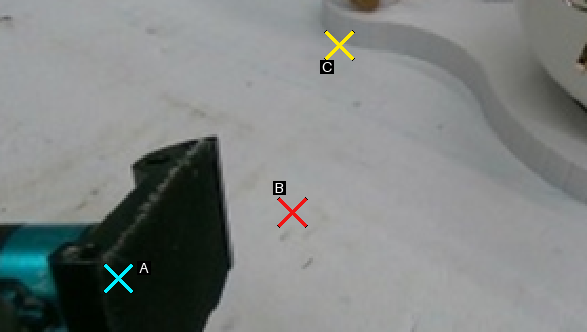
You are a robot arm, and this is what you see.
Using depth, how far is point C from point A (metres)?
0.230m.

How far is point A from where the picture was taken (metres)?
0.079m.

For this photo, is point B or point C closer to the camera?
Point B.

